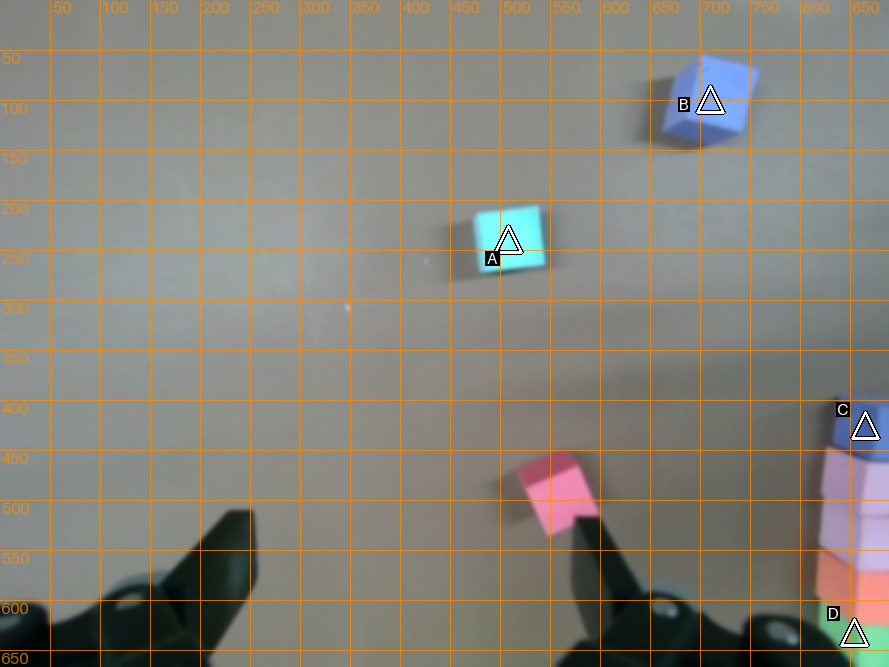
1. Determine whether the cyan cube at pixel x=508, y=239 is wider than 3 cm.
yes
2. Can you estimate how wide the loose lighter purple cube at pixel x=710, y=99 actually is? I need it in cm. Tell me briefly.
Probably around 7.9 cm.
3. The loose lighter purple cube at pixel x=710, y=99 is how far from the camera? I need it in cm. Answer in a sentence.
The depth is 52.6 cm.
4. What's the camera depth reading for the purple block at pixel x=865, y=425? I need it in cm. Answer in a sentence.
The depth is 58.3 cm.
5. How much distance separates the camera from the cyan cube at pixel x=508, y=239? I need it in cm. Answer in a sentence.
I'd estimate 53.6 cm.
